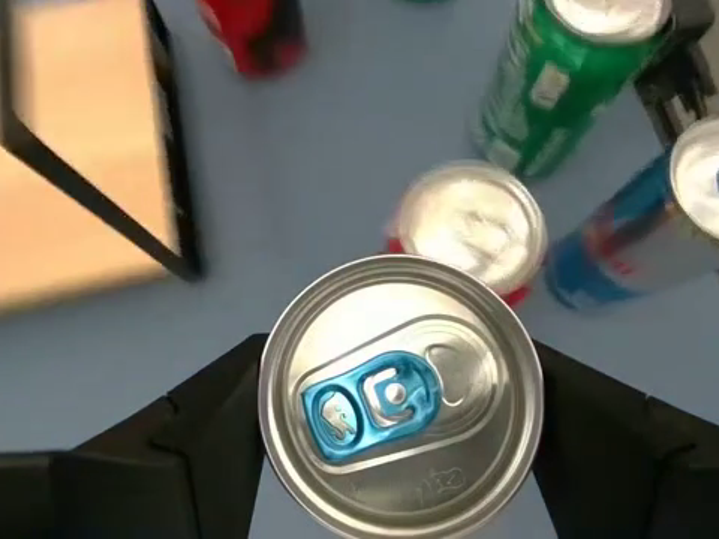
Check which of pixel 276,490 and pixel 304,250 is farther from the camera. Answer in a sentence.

Comparing pixel 276,490 with pixel 304,250, the object at greater depth is pixel 304,250.

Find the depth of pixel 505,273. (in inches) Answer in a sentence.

In this image, the depth of pixel 505,273 is roughly 7.3 in.

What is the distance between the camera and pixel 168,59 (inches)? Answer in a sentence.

The z-distance from the camera to pixel 168,59 is 13.7 in.

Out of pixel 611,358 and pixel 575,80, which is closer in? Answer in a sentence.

In the comparison between pixel 611,358 and pixel 575,80, the closer to the camera is pixel 575,80.

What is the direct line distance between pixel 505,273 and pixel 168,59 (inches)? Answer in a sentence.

The distance separating pixel 505,273 and pixel 168,59 is roughly 11.7 in.

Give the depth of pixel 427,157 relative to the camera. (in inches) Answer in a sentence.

The depth of pixel 427,157 is 13.4 in.

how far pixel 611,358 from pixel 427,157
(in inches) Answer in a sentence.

The 3D distance between pixel 611,358 and pixel 427,157 comes to 6.9 in.

